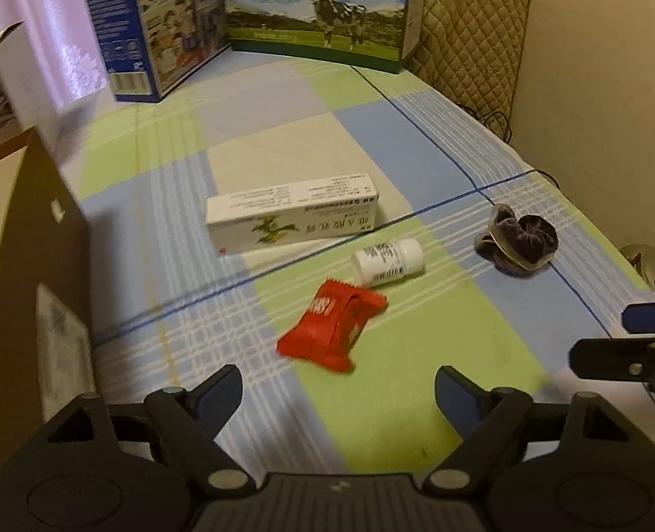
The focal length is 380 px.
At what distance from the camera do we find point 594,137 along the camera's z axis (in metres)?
0.645

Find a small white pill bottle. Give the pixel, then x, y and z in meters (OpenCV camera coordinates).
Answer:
(390, 261), at (0.042, -0.003, 0.254)

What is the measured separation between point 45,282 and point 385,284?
8.99 inches

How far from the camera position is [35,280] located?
6.75 inches

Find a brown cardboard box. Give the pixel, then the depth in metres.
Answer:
(45, 261), 0.192 metres

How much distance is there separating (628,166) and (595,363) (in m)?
0.727

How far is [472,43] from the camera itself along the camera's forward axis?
656 mm

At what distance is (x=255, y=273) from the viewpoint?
27.6cm

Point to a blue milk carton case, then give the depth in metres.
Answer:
(162,24), 0.373 metres

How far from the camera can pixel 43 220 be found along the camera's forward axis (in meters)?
0.201

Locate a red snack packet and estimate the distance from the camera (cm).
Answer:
[331, 330], 22.4 cm

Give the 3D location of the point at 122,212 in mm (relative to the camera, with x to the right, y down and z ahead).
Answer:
(-192, -51, 314)

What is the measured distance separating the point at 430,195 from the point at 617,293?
19.4cm

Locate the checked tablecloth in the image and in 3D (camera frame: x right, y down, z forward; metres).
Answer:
(400, 125), at (0.079, -0.155, 0.389)

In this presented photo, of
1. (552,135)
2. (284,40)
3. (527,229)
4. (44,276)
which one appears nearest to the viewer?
(44,276)

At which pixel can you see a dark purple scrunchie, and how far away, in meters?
[517, 238], 0.246 meters

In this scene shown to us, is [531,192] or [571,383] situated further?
[531,192]

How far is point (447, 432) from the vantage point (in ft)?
0.669

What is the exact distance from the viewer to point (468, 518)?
0.047 m

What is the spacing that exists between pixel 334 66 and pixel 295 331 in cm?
40.3

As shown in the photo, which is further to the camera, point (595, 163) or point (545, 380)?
point (595, 163)

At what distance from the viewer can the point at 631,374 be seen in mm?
116

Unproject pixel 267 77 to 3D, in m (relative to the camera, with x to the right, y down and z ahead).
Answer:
(-0.082, -0.253, 0.458)
